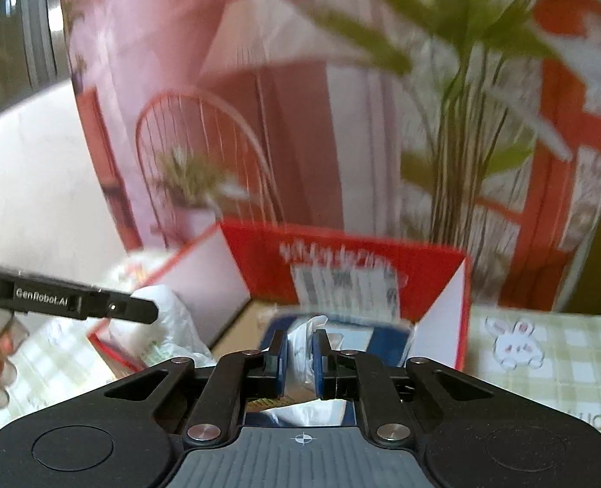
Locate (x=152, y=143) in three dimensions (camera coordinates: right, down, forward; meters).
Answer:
(-0.331, -0.230, 0.649)

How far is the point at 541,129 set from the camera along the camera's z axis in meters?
0.303

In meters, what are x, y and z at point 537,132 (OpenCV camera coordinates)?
(0.300, -0.146, 0.308)

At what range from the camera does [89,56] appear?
0.628 m

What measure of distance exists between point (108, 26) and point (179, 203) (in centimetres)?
50.3

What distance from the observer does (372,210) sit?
20.02 inches

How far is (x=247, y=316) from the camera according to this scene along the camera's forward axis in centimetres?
43.2

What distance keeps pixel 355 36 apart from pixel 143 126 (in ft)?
1.675

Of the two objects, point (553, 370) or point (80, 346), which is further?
point (80, 346)

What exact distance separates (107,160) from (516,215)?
100.2 cm

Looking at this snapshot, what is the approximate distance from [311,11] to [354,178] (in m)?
0.263

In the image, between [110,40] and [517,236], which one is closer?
[517,236]

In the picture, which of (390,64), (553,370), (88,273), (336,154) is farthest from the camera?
(88,273)

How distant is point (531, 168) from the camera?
1.107 feet

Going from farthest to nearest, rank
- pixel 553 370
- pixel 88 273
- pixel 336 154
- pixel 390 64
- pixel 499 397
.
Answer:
1. pixel 88 273
2. pixel 336 154
3. pixel 390 64
4. pixel 553 370
5. pixel 499 397

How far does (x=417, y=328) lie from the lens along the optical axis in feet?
1.129

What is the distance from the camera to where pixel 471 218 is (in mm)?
434

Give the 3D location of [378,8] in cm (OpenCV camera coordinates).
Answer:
(9.9, -30.2, 32.2)

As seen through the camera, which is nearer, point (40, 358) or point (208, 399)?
point (208, 399)

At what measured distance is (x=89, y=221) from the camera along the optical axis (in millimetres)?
1039

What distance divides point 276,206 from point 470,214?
32.5 centimetres

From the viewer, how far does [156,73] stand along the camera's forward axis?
0.539 m

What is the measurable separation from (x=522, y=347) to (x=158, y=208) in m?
0.813
